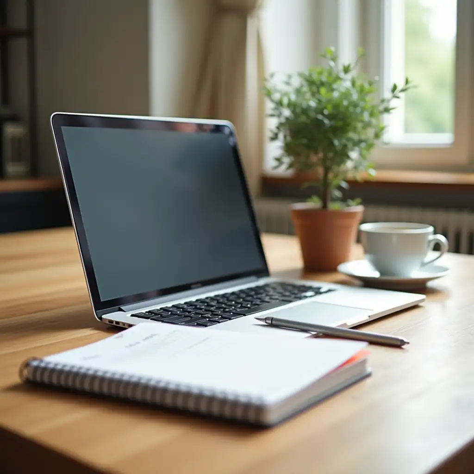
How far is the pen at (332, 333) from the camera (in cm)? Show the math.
Opposite edges: (255, 319), (407, 344)
Actual span across the line of sight ~ 16.5 cm
Apparent span = sqrt((407 - 255)**2 + (344 - 319)**2) = 154 px
Focal length ~ 700 px
Distance = focal length * actual span / apparent span = 700 * 16.5 / 154 = 75.0 cm
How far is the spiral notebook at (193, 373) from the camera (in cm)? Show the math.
Opposite edges: (28, 360), (343, 389)
Actual span across the line of sight ~ 26.7 cm
Apparent span = sqrt((343 - 28)**2 + (389 - 360)**2) = 316 px
Distance = focal length * actual span / apparent span = 700 * 26.7 / 316 = 59.1 cm
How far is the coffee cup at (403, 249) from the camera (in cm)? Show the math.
Opposite edges: (362, 247), (448, 247)
Actual span across the line of sight ~ 13.6 cm
Apparent span = 448 - 362 = 86 px
Distance = focal length * actual span / apparent span = 700 * 13.6 / 86 = 110.7 cm
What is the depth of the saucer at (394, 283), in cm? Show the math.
Opposite edges: (337, 268), (446, 274)
Actual span across the line of sight ~ 17.1 cm
Apparent span = sqrt((446 - 337)**2 + (274 - 268)**2) = 109 px
Distance = focal length * actual span / apparent span = 700 * 17.1 / 109 = 109.8 cm
